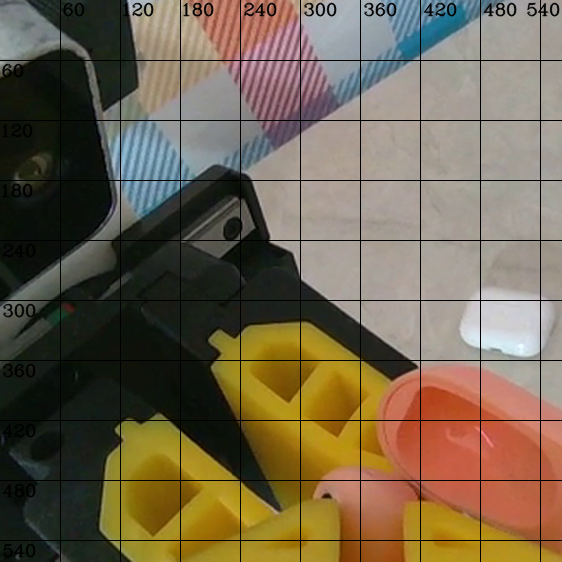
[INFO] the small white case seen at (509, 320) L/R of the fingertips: right
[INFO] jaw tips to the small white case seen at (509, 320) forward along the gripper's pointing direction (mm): 316
